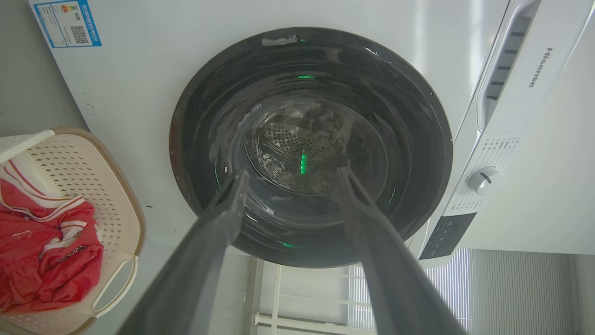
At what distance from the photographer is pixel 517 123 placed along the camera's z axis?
37.2 cm

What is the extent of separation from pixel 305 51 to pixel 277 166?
272 millimetres

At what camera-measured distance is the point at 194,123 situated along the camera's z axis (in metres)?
0.394

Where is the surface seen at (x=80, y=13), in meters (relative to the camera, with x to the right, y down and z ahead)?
(-0.353, -0.240, 0.350)

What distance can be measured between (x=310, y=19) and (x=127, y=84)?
0.347 m

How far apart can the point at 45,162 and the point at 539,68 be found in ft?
2.745

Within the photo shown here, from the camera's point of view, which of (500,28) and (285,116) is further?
(285,116)

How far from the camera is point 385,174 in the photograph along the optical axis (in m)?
0.437

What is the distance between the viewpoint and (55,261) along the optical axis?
0.362m

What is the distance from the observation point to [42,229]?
0.368m

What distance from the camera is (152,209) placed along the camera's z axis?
597 millimetres

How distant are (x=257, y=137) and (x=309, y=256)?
305 mm

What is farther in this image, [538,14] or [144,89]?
[144,89]

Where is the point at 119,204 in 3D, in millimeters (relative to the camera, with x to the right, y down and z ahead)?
(-367, 92, 464)

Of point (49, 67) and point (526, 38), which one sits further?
point (49, 67)

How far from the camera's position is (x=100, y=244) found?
1.447 feet

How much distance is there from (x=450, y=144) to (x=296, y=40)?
283 millimetres

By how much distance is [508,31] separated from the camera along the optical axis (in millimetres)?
297

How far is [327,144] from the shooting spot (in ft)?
1.546

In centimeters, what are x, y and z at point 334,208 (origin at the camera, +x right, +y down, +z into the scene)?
(8.9, 11.0, 52.6)

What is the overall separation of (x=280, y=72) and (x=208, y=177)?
0.848ft
